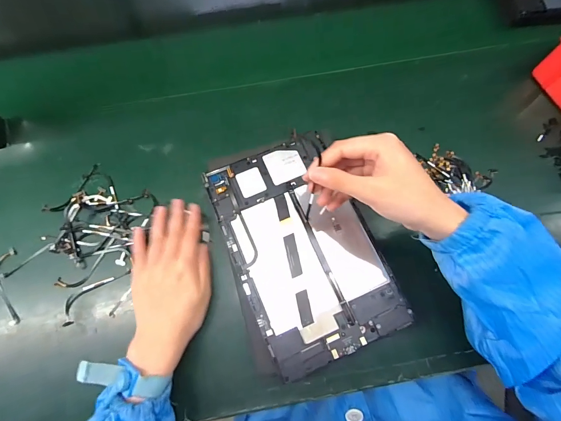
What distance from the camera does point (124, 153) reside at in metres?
0.42

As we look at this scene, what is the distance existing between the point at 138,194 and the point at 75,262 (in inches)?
4.09

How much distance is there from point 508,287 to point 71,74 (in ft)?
1.96

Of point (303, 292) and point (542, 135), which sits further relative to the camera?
point (542, 135)

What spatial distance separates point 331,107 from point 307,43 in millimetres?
128

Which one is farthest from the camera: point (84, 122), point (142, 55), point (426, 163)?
point (142, 55)

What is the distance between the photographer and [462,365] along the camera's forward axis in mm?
327

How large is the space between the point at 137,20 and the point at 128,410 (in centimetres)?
106.3

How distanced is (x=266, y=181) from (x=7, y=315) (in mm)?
325

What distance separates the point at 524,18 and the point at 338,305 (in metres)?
0.48

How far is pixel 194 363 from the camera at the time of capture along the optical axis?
13.70 inches

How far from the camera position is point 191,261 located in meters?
0.35

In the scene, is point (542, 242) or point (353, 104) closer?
point (542, 242)

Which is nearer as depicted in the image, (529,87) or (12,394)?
(12,394)

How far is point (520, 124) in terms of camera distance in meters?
0.43

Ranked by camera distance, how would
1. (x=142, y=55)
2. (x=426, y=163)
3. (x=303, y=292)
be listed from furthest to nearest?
(x=142, y=55), (x=426, y=163), (x=303, y=292)

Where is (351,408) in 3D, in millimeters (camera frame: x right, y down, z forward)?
(85, 235, 379)

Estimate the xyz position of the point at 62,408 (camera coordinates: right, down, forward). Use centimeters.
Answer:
(-22.5, 20.6, 34.2)

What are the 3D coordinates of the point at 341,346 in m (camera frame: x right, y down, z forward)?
(0.062, 0.137, 0.322)

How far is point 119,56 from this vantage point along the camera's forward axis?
1.646 feet

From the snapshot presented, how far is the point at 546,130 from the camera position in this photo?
0.41 meters

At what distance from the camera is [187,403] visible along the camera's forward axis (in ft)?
1.11

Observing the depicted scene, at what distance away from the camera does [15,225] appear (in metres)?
0.41
